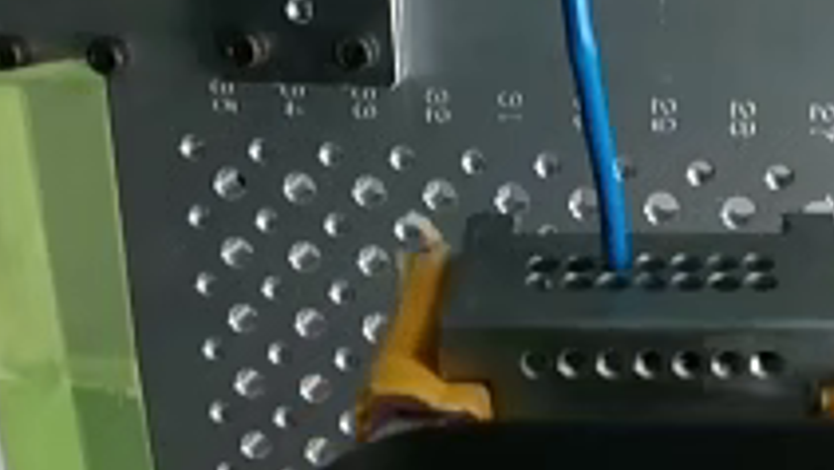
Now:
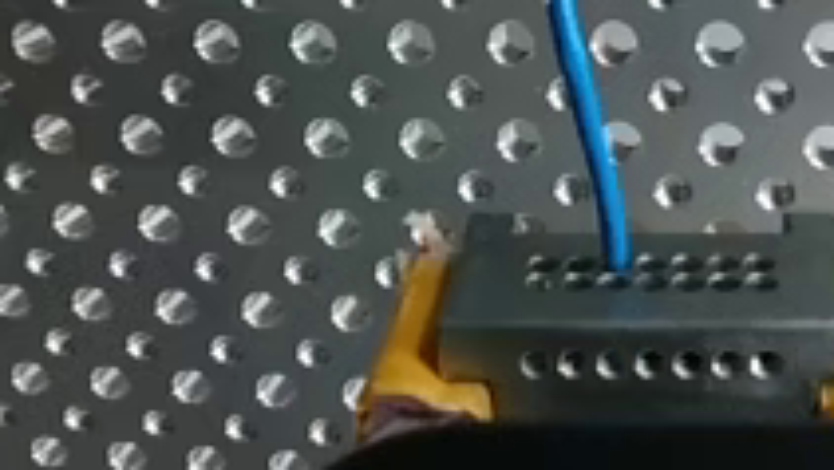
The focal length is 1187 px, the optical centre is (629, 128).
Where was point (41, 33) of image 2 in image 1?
[311, 250]
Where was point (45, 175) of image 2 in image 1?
[299, 352]
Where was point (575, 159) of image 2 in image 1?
hidden
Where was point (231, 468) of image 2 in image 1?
out of view
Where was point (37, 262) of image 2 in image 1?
[281, 416]
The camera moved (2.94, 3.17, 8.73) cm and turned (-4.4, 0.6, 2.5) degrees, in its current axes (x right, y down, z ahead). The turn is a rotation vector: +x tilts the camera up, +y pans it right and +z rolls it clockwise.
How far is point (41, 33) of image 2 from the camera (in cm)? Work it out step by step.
In image 1: (311, 250)
Lens distortion: small
Corrected for the turn = (311, 250) rotated by (4.4, -0.6, -2.5) degrees = (303, 173)
Parallax in x = 303 - 41 = 262 px
Pixels from centre = 303 - 629 = -326 px
Depth = (focal length * move right - pixels from centre * move ahead) / parallax = (1187 * 2.94 - (-326) * 8.73) / 262 = (3489.78 - (-2845.98)) / 262 = 6335.76 / 262 = 24.2 cm
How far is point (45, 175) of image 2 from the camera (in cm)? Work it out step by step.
In image 1: (299, 352)
Lens distortion: small
Corrected for the turn = (299, 352) rotated by (4.4, -0.6, -2.5) degrees = (298, 274)
Parallax in x = 298 - 45 = 253 px
Pixels from centre = 298 - 629 = -331 px
Depth = (focal length * move right - pixels from centre * move ahead) / parallax = (1187 * 2.94 - (-331) * 8.73) / 253 = (3489.78 - (-2889.63)) / 253 = 6379.41 / 253 = 25.2 cm
